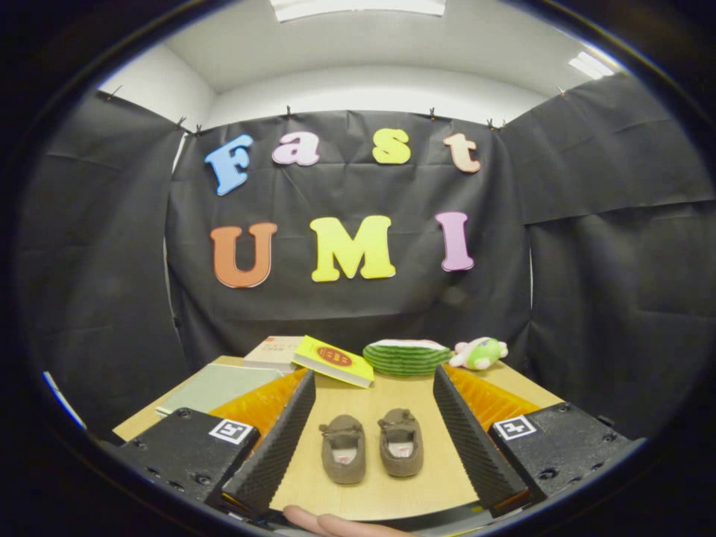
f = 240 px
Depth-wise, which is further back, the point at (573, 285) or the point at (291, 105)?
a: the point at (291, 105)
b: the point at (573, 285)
a: the point at (291, 105)
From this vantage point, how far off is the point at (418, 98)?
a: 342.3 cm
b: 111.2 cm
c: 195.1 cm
b: 111.2 cm
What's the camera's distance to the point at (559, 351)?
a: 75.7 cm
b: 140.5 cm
a: 75.7 cm
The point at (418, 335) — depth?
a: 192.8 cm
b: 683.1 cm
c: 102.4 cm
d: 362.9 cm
c: 102.4 cm
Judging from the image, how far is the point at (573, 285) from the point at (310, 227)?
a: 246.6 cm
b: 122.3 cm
b: 122.3 cm
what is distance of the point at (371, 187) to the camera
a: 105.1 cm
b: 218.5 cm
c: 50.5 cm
a: 105.1 cm
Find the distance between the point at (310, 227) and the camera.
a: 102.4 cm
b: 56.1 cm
a: 102.4 cm
